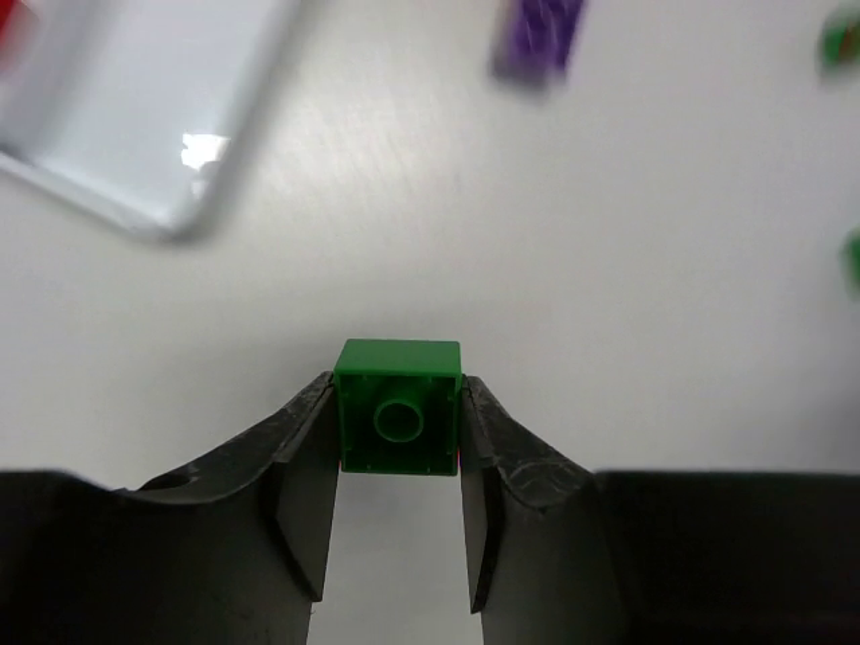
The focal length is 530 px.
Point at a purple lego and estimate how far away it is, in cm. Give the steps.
Location: (539, 32)
Edges: (503, 25), (571, 42)
Apparent span = sqrt((571 - 503)**2 + (42 - 25)**2) = 70 px
Actual span ~ 3.2 cm
Distance = focal length * actual span / apparent span = 530 * 3.2 / 70 = 24.2 cm
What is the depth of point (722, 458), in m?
0.305
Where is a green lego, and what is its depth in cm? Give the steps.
Location: (395, 386)
Edges: (395, 473), (398, 340)
Apparent span = sqrt((398 - 395)**2 + (473 - 340)**2) = 133 px
Actual span ~ 3.6 cm
Distance = focal length * actual span / apparent span = 530 * 3.6 / 133 = 14.3 cm
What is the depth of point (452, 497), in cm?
28.1
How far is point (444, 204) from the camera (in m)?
0.256
